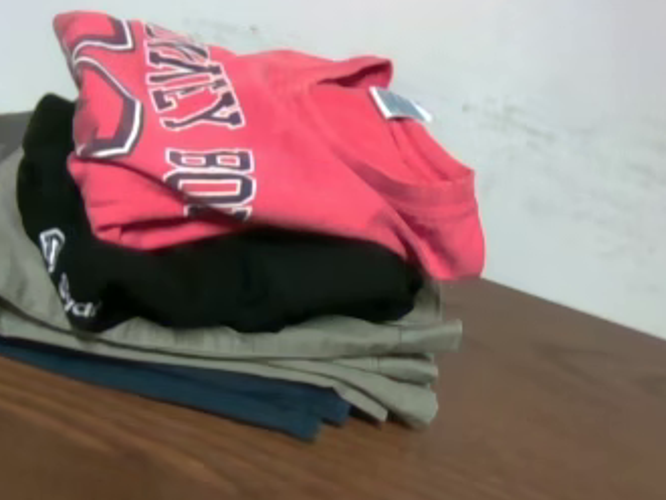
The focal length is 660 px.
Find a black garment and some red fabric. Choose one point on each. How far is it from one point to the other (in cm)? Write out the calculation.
Black garment: pixel (259, 279), depth ≈ 34.0 cm
Red fabric: pixel (227, 140), depth ≈ 34.3 cm
Difference in the image plane ≈ 7.5 cm
Depth difference = 34.3 − 34.0 = 0.3 cm
Total distance = √(difference in the image plane² + depth difference²) = √(7.5² + 0.3²) = 7.5 cm
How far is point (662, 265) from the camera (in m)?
0.586
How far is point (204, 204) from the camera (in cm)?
32.6
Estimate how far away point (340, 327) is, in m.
0.369
